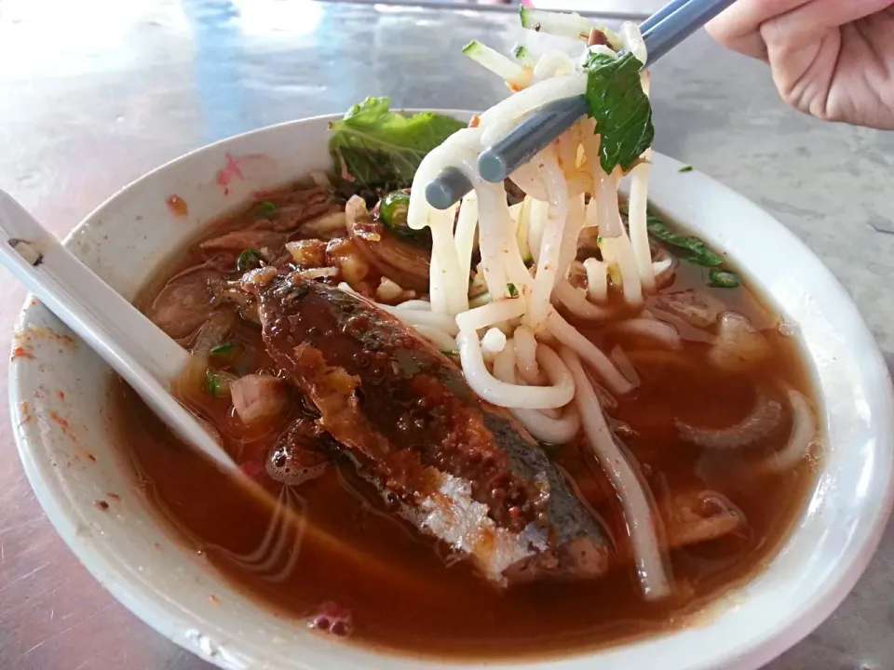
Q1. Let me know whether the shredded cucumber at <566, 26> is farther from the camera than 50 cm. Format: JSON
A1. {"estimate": false}

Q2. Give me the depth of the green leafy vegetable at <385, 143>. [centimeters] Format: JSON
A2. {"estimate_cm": 25.8}

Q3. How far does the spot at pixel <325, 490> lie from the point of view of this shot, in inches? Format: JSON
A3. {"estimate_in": 7.6}

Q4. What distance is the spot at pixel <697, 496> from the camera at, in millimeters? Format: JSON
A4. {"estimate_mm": 193}

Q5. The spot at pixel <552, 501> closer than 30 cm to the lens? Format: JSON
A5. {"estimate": true}

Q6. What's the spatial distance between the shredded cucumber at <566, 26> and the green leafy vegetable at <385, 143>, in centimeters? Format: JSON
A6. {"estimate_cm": 7.5}

